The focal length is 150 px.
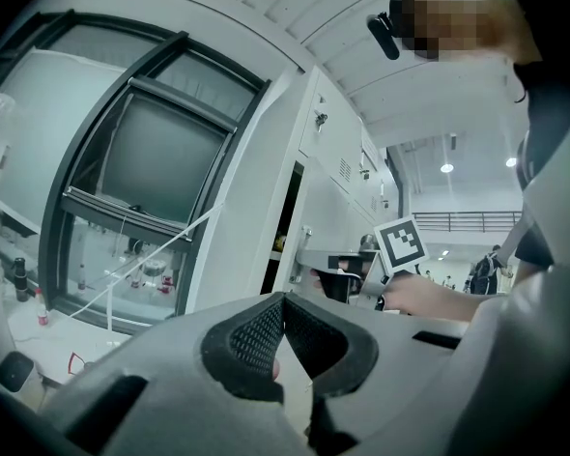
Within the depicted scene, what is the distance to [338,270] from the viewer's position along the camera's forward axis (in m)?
0.193

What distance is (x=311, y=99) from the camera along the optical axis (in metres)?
0.349

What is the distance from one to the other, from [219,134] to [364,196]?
1053mm

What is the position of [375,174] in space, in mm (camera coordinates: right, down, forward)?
(465, -271, 652)

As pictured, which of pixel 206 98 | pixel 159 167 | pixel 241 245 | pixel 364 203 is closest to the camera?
pixel 241 245

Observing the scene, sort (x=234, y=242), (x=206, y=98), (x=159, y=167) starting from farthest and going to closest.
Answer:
(x=206, y=98) > (x=159, y=167) > (x=234, y=242)

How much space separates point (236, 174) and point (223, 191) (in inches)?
7.43

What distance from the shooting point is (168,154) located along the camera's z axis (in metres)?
0.738

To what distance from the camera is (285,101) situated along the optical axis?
0.437 meters

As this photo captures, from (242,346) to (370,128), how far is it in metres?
2.226

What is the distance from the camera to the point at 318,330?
2.88 inches

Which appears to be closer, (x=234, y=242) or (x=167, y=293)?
(x=234, y=242)

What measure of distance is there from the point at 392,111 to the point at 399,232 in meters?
2.023

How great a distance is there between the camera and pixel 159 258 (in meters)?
0.927

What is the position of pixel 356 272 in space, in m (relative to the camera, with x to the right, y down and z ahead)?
(0.099, 0.063, 0.187)

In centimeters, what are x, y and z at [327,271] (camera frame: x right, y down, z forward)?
(6.1, 6.3, 19.9)

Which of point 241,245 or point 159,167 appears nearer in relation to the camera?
point 241,245

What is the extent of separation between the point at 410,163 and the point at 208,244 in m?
6.370

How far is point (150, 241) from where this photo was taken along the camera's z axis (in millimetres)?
613

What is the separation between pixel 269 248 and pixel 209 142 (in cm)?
101.9

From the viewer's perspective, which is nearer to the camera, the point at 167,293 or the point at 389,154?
the point at 167,293

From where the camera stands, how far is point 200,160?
0.863m

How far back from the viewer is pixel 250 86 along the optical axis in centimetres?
103.1
